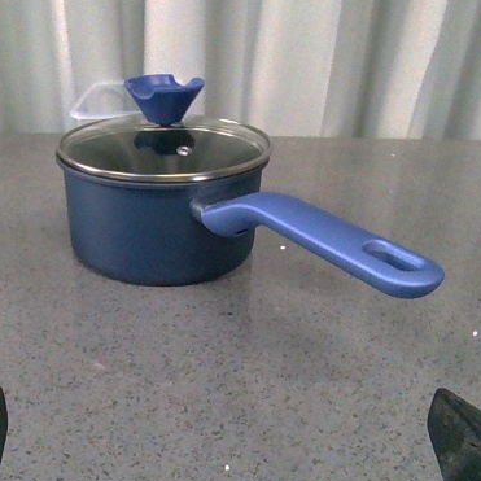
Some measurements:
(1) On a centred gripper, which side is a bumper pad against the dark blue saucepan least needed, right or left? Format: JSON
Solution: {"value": "right"}
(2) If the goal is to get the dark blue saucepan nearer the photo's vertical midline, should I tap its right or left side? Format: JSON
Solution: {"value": "left"}
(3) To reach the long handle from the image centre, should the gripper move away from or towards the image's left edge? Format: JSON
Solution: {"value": "away from"}
